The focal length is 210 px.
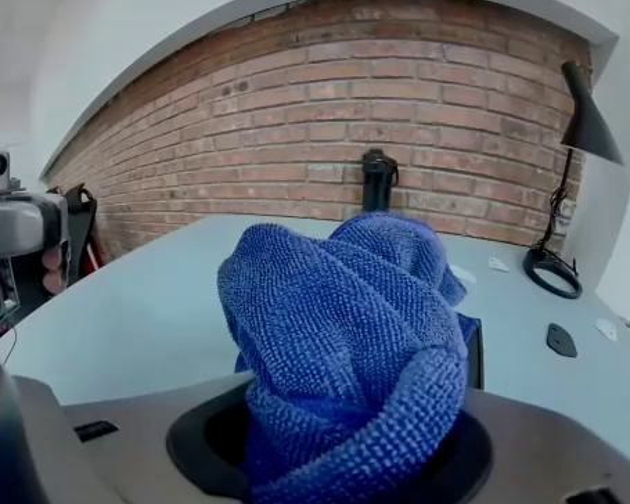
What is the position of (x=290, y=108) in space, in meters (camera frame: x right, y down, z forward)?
(-0.080, -0.429, 0.561)

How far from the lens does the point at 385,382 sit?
5.7 centimetres

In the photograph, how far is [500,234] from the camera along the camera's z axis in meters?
0.478

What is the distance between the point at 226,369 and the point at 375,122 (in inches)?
24.37

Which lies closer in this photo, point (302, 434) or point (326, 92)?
point (302, 434)

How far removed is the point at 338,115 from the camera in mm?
525

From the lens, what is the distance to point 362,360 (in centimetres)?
6.1

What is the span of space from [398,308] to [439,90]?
621 millimetres

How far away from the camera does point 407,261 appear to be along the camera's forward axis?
85 mm

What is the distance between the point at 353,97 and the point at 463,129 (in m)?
0.301

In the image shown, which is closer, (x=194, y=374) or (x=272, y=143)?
(x=194, y=374)

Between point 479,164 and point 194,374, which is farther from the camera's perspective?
point 479,164

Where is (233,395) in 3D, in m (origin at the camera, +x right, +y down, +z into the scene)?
(-0.032, 0.054, 0.067)

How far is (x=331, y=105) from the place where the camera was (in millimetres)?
520

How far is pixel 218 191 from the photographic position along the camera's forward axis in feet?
2.531

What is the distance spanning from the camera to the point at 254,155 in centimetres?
66.2

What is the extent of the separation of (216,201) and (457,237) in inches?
33.76

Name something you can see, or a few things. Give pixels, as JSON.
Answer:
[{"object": "telephone", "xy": [475, 356]}]
